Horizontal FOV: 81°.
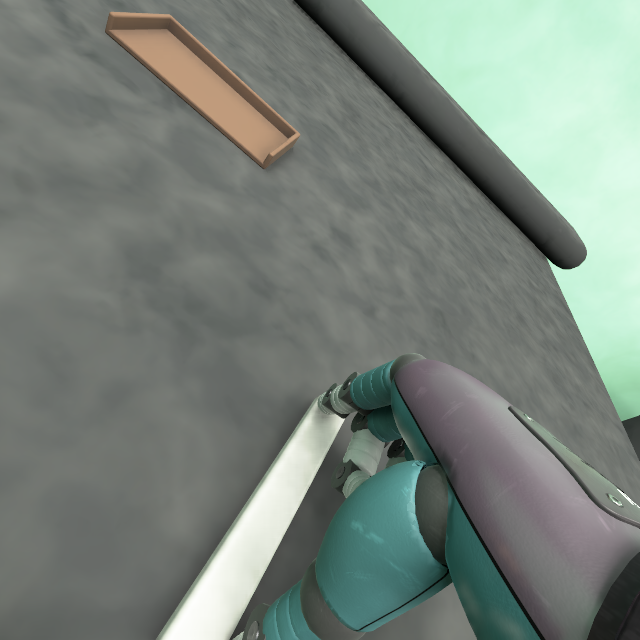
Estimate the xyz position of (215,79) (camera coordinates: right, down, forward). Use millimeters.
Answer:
(-108, -248, 382)

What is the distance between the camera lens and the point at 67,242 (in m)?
0.191

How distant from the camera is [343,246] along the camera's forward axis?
368mm

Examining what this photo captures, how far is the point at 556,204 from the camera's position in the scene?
243.1cm

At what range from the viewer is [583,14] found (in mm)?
1877

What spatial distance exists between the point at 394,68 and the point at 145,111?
30.84 inches

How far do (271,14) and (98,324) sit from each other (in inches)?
29.73

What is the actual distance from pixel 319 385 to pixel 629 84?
2745mm

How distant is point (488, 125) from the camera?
2261 millimetres

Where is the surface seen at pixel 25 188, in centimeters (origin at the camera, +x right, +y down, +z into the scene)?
(-15.3, -6.8, 19.3)

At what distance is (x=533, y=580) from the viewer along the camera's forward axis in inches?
2.43

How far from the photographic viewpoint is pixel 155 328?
0.195 meters

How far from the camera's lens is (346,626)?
0.320ft

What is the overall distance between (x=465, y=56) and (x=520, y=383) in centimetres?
233.7

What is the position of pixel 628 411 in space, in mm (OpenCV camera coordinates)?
(2736, 811, 3287)

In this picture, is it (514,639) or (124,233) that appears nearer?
(514,639)

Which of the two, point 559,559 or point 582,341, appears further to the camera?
point 582,341

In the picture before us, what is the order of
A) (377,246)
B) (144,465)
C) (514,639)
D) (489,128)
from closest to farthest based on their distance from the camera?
(514,639) < (144,465) < (377,246) < (489,128)

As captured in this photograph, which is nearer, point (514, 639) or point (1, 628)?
point (514, 639)

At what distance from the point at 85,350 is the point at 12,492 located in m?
0.060

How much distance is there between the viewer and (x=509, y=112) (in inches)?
86.47

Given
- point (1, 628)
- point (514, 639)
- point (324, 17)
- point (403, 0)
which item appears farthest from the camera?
point (403, 0)

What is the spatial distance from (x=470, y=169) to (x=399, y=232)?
625 mm
